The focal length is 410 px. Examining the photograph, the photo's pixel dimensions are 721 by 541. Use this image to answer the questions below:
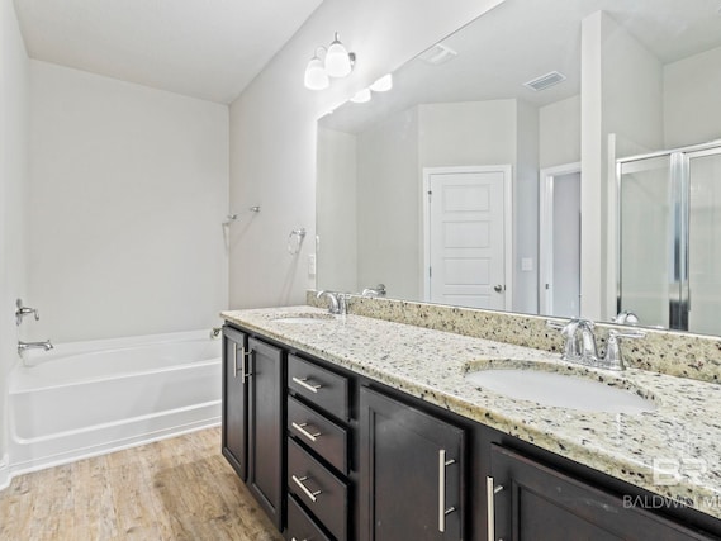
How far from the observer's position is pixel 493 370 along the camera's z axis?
1.06 metres

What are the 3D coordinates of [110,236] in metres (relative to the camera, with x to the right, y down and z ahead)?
(-2.06, -0.28, 3.43)

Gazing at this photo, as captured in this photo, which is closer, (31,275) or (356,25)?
(356,25)

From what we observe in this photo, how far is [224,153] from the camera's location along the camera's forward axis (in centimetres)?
395

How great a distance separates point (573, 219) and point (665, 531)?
90cm

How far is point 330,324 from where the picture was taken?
177cm

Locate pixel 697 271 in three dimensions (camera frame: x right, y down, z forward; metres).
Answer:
(0.79, 0.00, 0.93)

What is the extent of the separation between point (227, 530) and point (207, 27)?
9.16ft

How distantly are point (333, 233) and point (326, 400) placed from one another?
1.29 metres

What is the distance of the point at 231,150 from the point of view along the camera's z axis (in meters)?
3.91

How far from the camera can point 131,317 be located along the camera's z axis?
11.5 feet

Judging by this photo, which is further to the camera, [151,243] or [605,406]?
[151,243]

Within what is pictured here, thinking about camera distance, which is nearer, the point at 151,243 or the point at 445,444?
the point at 445,444

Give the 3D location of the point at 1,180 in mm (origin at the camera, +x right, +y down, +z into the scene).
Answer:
(-1870, -470, 2189)

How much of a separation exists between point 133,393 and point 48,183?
71.1 inches

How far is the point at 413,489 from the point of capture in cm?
88

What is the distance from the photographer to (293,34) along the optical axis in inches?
106

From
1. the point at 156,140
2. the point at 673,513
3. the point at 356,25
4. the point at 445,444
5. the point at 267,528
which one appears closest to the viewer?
the point at 673,513

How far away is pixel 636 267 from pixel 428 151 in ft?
3.00

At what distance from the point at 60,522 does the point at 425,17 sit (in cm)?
267

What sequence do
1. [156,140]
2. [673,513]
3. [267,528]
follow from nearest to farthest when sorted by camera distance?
[673,513] → [267,528] → [156,140]

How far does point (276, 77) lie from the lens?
2.95 metres

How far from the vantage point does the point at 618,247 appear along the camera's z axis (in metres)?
1.08
